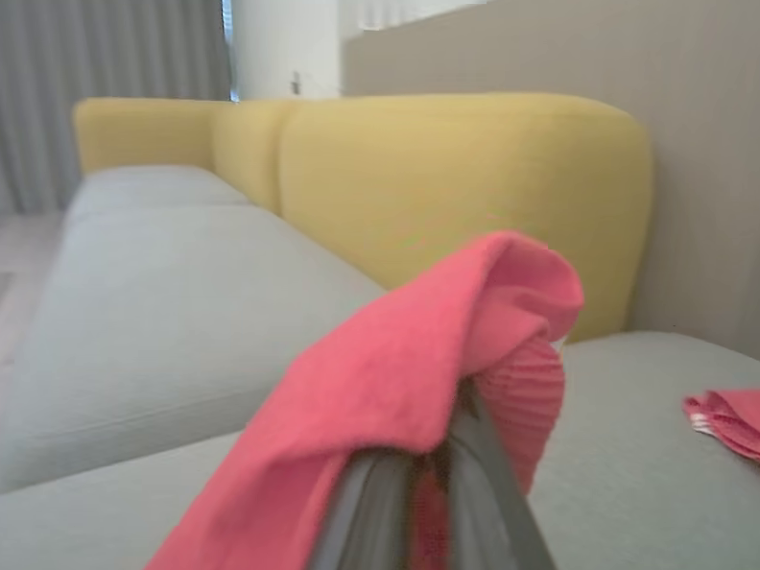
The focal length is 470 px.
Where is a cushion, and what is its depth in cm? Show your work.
Position in the image: (197, 291)
Edge pixels: (18, 361), (358, 272)
Size in the image = sqrt((358 - 18)**2 + (361 - 272)**2) = 351 px
Physical size ~ 54.1 cm
Depth = focal length * physical size / size in the image = 470 * 54.1 / 351 = 72.4 cm
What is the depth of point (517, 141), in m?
0.64
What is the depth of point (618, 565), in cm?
28.9
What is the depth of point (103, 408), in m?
0.49
